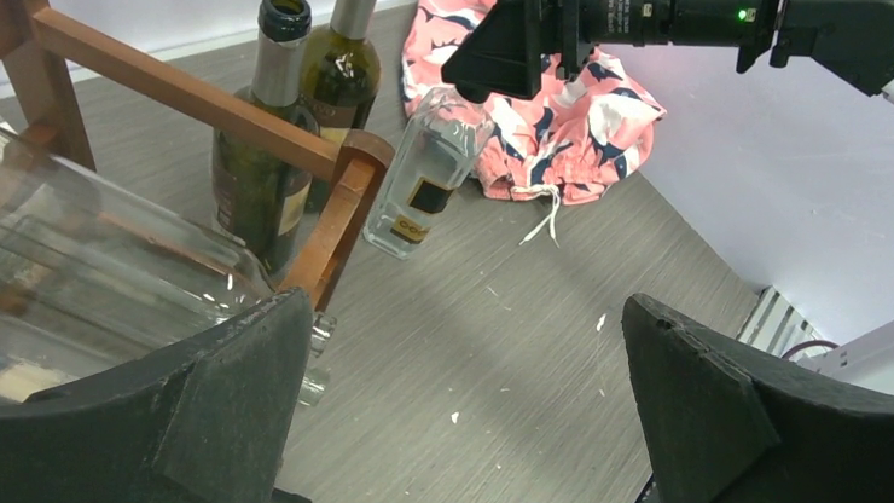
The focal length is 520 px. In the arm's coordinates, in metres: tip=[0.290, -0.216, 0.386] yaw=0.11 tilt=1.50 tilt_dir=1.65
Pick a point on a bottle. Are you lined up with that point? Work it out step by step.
Bottle: pixel (340, 79)
Where the gripper would land if it went straight down: (303, 498)
Gap right in the image ≈ -0.047 m (measured parallel to the ground, though from here the point appears right of the landing spot)
Gap up in the image ≈ 0.273 m
Image right, in the arm's axes = (cos(yaw), sin(yaw)) = (cos(0.11), sin(0.11)) = (0.994, 0.110)
Image up, in the arm's axes = (-sin(yaw), cos(yaw)) = (-0.110, 0.994)
Move = gap right * image right + gap up * image up = -0.047 * (0.994, 0.110) + 0.273 * (-0.110, 0.994) = (-0.077, 0.266) m
Target = tip + move = (0.290, -0.216) + (-0.077, 0.266) = (0.213, 0.050) m
Distance to move = sqrt((-0.077)^2 + 0.266^2) = 0.277 m
Lined up (within 0.02 m)? 0.277 >= 0.02, so no
